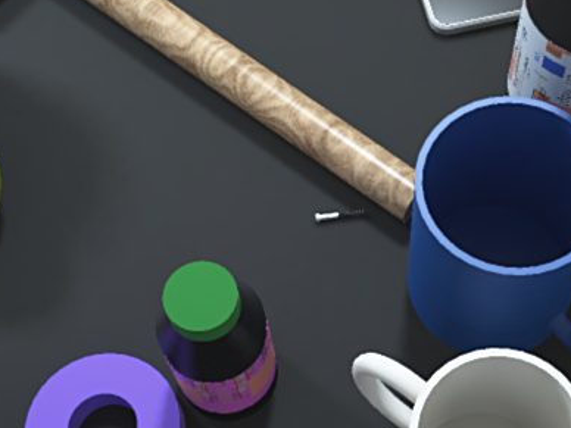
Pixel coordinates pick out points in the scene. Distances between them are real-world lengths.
The spot at (x=358, y=378) lies at a distance from the spot at (x=306, y=41) of about 217 mm.
The spot at (x=80, y=422) and the mug at (x=511, y=215) are 235 mm apart.
The mug at (x=511, y=215) is at a depth of 602 mm.
From where the picture was taken, the spot at (x=358, y=378) is about 521 mm away.
